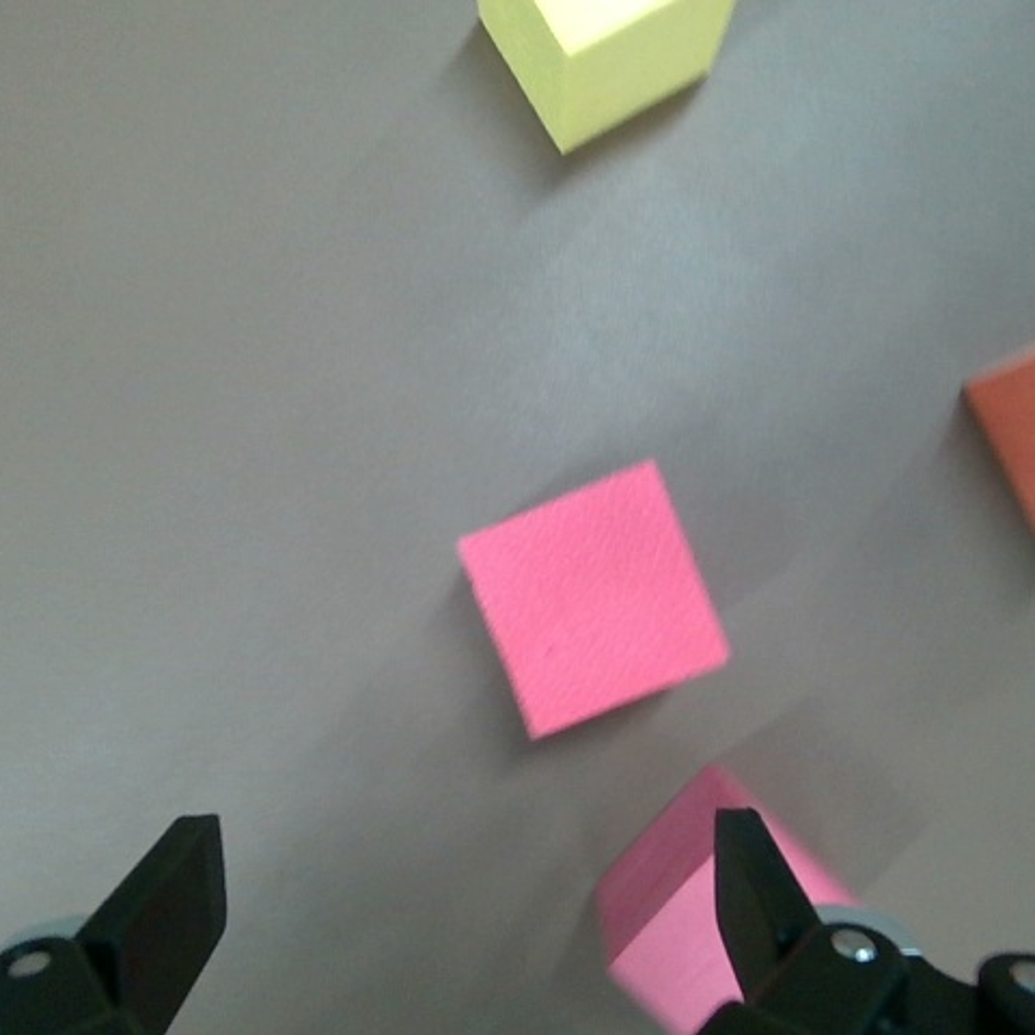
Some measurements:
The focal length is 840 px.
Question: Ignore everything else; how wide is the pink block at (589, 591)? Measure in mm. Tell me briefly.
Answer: Somewhere near 60 mm.

